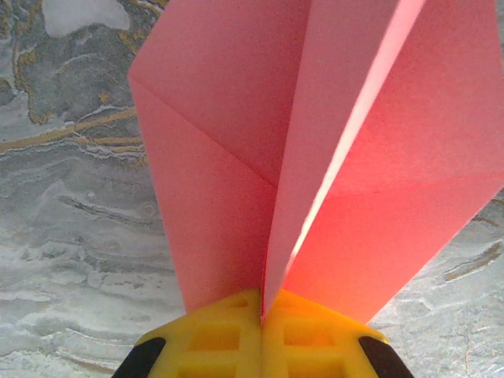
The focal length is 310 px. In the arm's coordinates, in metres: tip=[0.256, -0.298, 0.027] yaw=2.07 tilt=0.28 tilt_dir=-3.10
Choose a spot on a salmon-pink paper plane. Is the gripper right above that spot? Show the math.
Salmon-pink paper plane: at (329, 214)
Going straight down, the gripper lands at: (256, 290)
Offset right in the image ≈ 0.023 m
Offset up in the image ≈ 0.026 m
Image right, in the arm's axes = (cos(yaw), sin(yaw)) = (cos(2.07), sin(2.07)) = (-0.479, 0.878)
Image up, in the arm's axes = (-sin(yaw), cos(yaw)) = (-0.878, -0.479)
Move = offset right × image right + offset up × image up = 0.023 × (-0.479, 0.878) + 0.026 × (-0.878, -0.479) = (-0.034, 0.008) m
Target = tip + move = (0.256, -0.298) + (-0.034, 0.008) = (0.222, -0.290) m
Length of the move = √((-0.034)² + 0.008²) = 0.035 m
Lined up (within 0.02 m)? 0.035 ≥ 0.02, so no
